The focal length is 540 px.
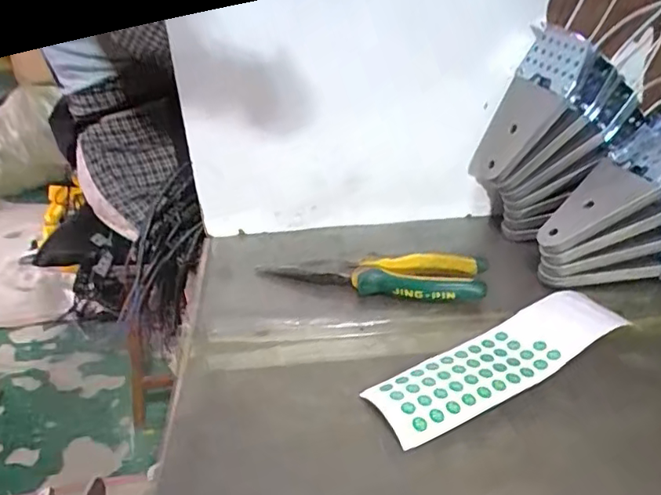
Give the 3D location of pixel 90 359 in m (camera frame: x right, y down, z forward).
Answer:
(-0.686, 0.323, 1.600)

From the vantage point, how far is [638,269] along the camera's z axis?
17.63 inches

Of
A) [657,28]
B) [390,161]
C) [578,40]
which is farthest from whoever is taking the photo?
[390,161]

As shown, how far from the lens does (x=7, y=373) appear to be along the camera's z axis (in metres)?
1.588

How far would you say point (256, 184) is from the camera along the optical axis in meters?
0.573

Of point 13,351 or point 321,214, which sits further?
point 13,351

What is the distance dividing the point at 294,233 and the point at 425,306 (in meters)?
0.171

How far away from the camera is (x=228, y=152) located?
502 millimetres

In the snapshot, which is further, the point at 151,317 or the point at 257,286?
the point at 151,317

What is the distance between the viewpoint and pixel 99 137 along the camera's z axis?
105.2 cm

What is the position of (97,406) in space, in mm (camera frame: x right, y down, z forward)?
(-607, 415, 1458)

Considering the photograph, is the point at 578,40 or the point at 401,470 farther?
the point at 578,40

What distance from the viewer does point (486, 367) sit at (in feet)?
1.229

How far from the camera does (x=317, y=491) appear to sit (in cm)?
31.2

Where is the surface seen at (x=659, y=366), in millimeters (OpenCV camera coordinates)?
(231, 84, 369)

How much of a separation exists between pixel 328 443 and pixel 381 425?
0.037 m

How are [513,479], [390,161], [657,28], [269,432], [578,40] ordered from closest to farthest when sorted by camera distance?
1. [513,479]
2. [269,432]
3. [578,40]
4. [657,28]
5. [390,161]

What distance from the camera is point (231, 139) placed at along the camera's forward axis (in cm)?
48.9

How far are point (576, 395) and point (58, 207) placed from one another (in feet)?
7.042

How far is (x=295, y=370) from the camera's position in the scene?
1.265 ft

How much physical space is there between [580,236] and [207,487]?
33.3 cm

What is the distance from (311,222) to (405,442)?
27.7cm

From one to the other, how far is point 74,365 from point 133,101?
0.947 metres
